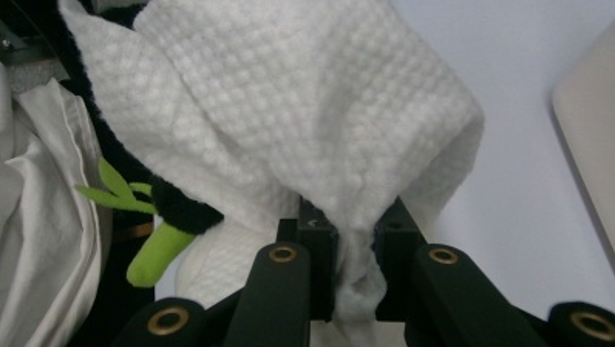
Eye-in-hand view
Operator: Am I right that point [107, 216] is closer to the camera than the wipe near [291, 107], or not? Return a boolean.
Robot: False
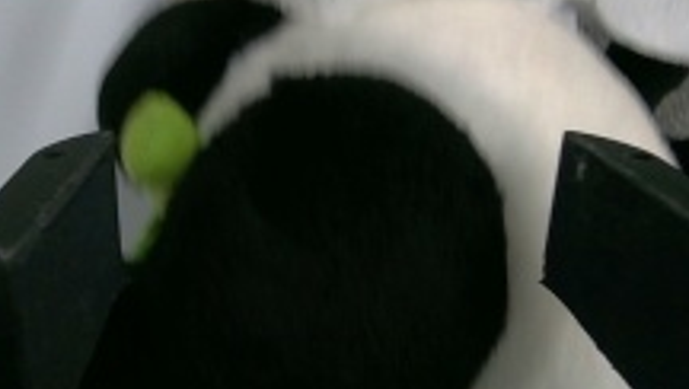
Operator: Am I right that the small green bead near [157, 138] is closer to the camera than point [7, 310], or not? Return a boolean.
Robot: False
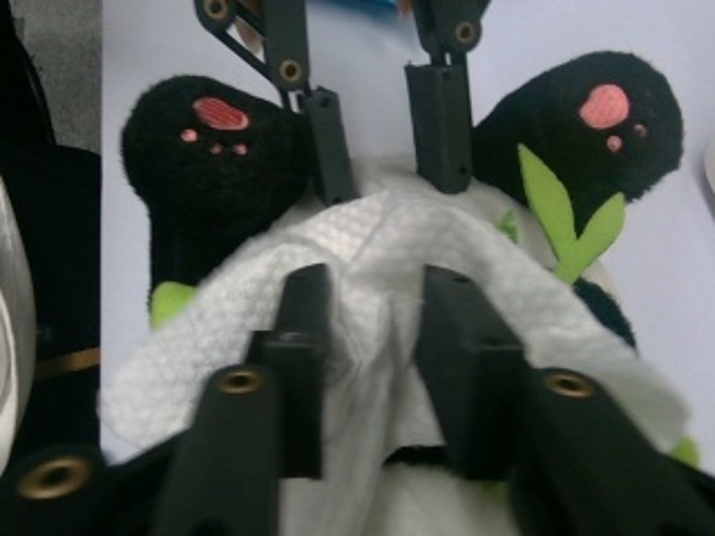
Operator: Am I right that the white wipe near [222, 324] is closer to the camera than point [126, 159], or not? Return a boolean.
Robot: True
